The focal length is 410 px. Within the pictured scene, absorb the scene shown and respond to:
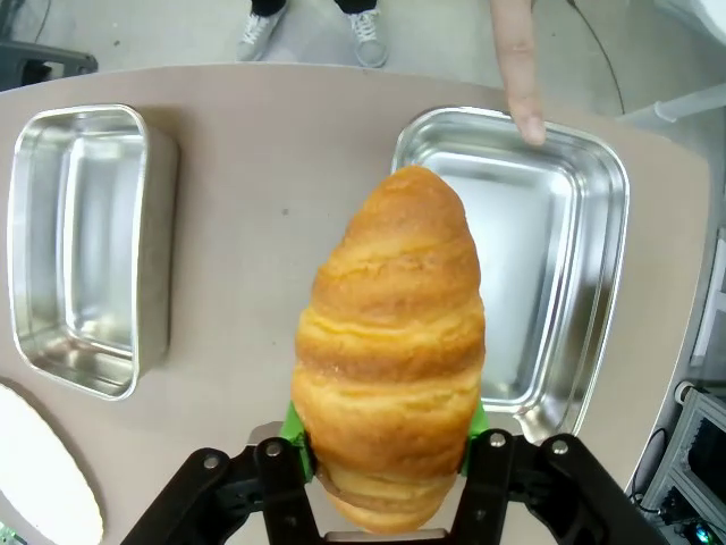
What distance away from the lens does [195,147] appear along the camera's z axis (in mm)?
248

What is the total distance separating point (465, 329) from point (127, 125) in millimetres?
246

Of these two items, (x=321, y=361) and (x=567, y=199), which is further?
(x=567, y=199)

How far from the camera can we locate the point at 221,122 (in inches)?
9.59

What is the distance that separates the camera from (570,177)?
8.83 inches

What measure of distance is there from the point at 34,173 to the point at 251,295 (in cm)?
19.0

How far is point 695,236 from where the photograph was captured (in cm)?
22.8

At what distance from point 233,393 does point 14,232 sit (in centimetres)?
20.3

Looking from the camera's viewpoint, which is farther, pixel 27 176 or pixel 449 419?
pixel 27 176

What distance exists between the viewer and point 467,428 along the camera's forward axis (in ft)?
0.371

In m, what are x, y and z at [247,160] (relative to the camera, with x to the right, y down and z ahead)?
(-0.073, -0.077, 0.247)

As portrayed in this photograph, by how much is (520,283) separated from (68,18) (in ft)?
5.913

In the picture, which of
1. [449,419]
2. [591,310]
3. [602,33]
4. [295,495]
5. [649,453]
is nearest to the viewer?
[295,495]

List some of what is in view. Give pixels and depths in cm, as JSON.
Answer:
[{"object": "shiny steel container", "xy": [567, 284], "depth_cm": 23.6}, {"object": "golden-brown croissant", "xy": [389, 340], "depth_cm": 10.5}]

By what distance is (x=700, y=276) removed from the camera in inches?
41.14

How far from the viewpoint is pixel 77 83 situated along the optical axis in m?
0.245

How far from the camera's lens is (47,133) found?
0.693ft

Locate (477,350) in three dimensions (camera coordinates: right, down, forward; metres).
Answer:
(0.032, 0.019, 0.112)
